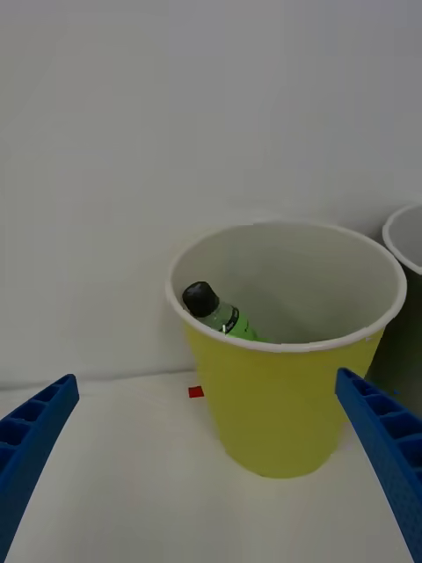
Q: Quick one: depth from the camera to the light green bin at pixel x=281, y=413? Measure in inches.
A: 11.9 in
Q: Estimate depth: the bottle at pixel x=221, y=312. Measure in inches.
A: 12.8 in
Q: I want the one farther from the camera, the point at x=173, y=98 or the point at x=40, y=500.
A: The point at x=40, y=500
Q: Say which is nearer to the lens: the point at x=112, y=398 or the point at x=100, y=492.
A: The point at x=100, y=492
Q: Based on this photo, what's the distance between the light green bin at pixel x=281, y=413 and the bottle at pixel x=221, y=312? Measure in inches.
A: 4.1 in
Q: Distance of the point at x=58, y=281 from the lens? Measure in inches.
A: 16.7 in
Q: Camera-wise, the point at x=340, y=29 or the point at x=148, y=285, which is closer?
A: The point at x=340, y=29
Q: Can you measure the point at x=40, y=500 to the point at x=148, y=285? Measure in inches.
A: 10.7 in
